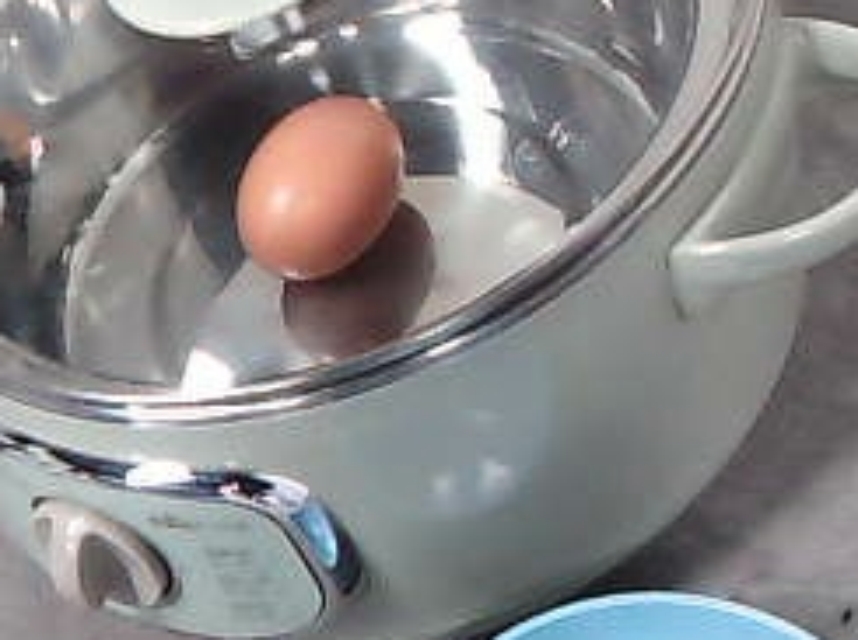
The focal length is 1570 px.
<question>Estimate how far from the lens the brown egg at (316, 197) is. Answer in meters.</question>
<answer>0.433 meters</answer>
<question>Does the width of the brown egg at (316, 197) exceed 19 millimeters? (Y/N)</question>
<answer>Y</answer>
